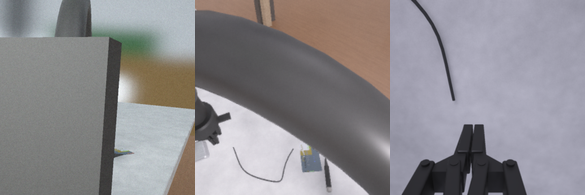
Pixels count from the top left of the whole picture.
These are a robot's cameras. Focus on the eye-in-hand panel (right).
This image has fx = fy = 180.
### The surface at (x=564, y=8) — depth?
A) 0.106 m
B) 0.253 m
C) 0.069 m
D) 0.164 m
D

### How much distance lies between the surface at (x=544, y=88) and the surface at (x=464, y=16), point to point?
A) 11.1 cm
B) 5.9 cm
A

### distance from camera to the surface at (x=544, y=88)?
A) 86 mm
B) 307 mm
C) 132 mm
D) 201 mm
D

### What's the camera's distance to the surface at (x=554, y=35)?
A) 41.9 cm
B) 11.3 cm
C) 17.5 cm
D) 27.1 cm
C

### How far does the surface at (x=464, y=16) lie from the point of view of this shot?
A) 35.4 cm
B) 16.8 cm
B

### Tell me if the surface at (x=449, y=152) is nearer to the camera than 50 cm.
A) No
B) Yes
B

